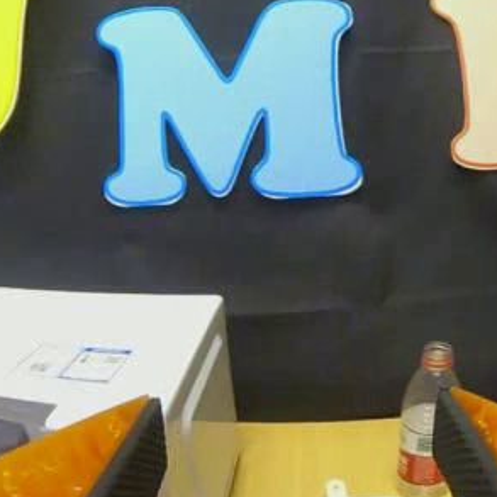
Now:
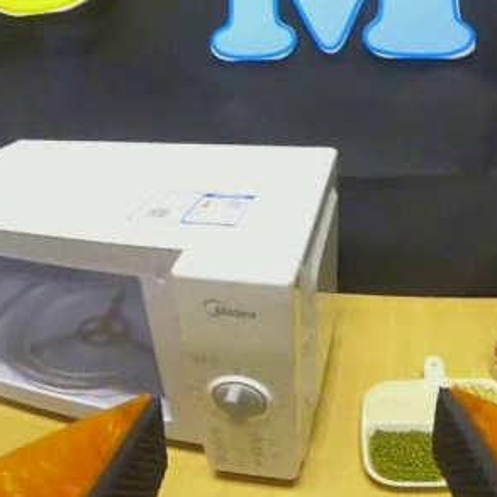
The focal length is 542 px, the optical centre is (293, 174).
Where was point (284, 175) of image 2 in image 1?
[163, 328]
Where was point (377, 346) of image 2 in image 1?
[279, 473]
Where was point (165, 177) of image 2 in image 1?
[53, 326]
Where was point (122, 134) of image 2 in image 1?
[23, 273]
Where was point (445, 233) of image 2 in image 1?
[344, 361]
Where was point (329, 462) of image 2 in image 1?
out of view
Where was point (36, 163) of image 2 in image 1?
out of view
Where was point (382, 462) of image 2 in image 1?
out of view
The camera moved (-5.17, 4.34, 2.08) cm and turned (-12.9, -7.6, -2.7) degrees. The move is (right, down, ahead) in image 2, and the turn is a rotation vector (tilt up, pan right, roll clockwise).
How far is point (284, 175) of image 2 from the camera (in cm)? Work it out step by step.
In image 1: (163, 328)
Lens distortion: too large to triangulate
Depth: about 53.5 cm
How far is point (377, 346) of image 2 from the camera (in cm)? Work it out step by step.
In image 1: (279, 473)
Lens distortion: too large to triangulate
Depth: about 61.6 cm
